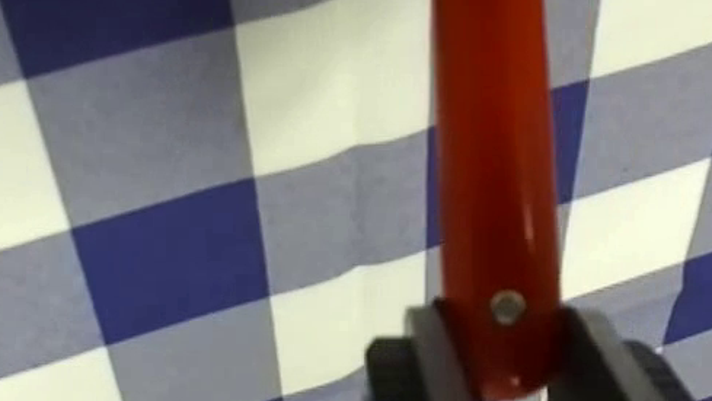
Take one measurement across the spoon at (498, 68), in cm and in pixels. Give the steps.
Physical span ~ 1.7 cm
Edges: (433, 72), (548, 66)
Apparent span = sqrt((548 - 433)**2 + (72 - 66)**2) = 115 px
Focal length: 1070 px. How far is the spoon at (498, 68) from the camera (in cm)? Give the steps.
Depth = focal length * physical span / apparent span = 1070 * 1.7 / 115 = 15.8 cm
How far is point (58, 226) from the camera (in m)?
0.24
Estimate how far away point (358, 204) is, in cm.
26.2
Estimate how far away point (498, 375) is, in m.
0.16
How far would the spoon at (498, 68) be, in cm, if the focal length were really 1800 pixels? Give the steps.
Depth = focal length * physical span / apparent span = 1800 * 1.7 / 115 = 26.6 cm
